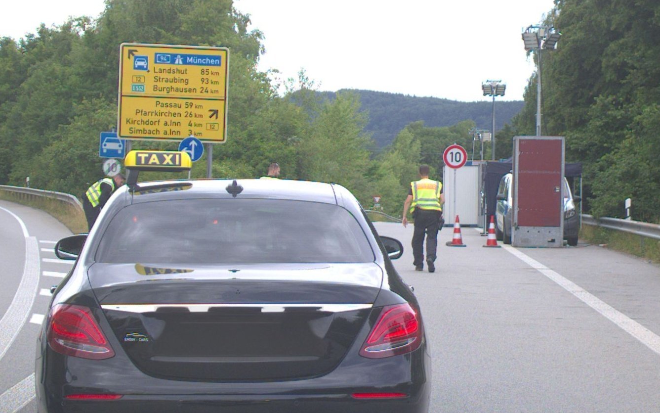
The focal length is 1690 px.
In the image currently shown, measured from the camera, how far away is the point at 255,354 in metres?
7.12

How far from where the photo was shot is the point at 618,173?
1910 inches

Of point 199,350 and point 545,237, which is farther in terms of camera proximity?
point 545,237

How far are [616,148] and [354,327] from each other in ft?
169

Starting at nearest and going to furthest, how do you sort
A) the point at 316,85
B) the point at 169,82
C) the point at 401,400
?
the point at 401,400 < the point at 169,82 < the point at 316,85

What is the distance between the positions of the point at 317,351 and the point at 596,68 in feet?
179

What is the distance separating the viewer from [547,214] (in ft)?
135

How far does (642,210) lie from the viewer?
40.9 metres

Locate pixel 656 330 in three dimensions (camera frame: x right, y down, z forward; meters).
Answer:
(3.30, 1.25, 17.10)

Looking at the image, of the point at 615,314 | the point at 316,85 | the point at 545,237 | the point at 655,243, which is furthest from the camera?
the point at 316,85

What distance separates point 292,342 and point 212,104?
4498 cm

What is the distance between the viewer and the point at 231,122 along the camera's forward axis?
51.9 metres

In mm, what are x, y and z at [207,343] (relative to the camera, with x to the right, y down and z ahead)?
(-511, 569, 7102)

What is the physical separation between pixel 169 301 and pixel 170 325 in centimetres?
10

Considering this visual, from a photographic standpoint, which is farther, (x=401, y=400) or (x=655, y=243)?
(x=655, y=243)

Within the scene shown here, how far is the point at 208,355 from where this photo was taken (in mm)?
7129

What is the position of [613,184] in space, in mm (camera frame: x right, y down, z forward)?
(7968, -628, 47476)

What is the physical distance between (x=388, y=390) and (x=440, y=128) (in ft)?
115

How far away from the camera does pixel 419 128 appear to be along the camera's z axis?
4176 cm

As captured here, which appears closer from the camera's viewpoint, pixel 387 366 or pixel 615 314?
pixel 387 366

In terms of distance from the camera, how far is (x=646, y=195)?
45.2 m

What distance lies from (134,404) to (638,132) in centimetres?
5089

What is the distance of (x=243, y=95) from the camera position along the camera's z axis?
6178cm
